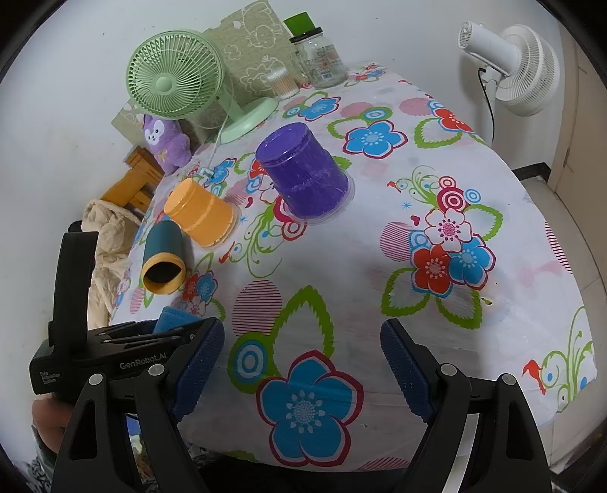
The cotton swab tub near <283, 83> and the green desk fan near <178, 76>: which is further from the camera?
The cotton swab tub.
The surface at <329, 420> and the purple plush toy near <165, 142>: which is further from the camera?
The purple plush toy near <165, 142>.
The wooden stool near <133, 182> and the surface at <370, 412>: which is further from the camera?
The wooden stool near <133, 182>.
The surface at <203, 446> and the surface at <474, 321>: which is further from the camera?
The surface at <203, 446>.
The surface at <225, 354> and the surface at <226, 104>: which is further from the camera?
The surface at <226, 104>.
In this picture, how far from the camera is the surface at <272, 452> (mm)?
About 137 mm.
